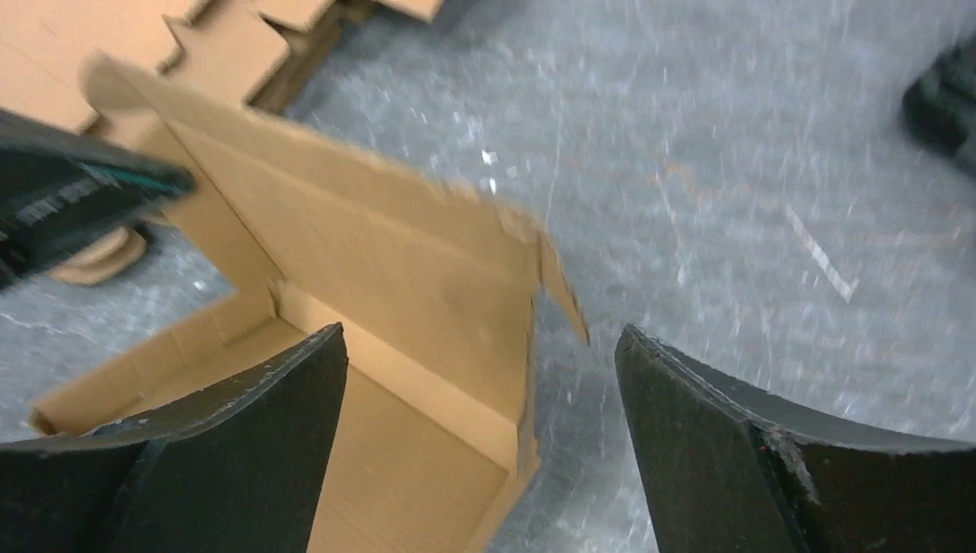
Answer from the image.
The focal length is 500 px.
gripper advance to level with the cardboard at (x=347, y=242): 63 millimeters
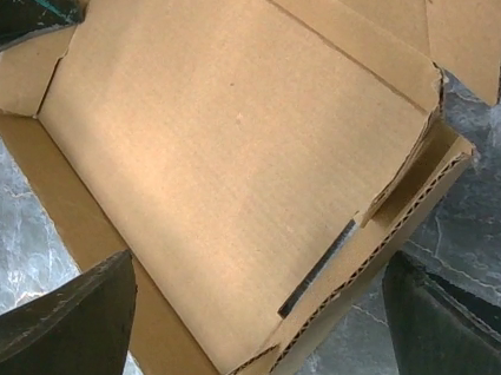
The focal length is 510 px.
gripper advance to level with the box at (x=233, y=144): 69 millimeters
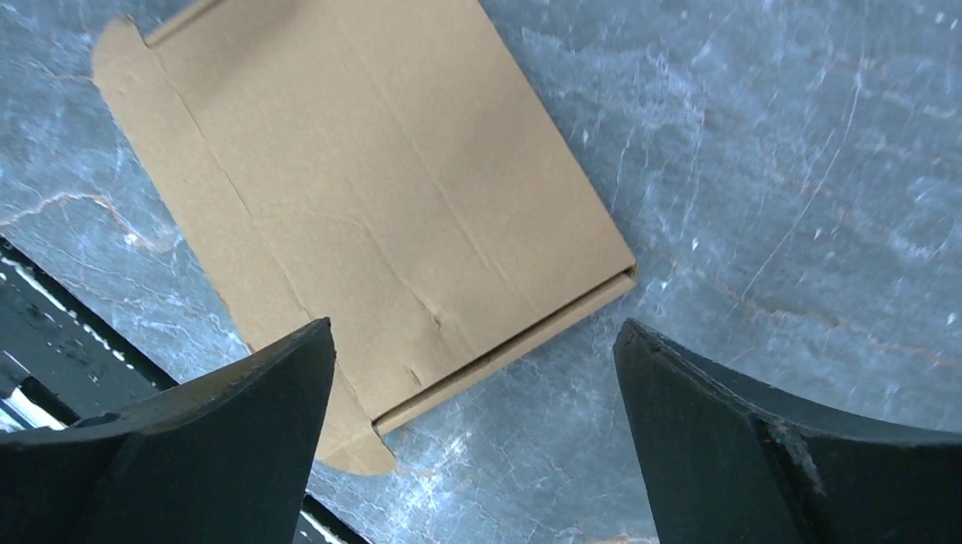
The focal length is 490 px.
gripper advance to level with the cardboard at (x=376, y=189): 79 millimeters
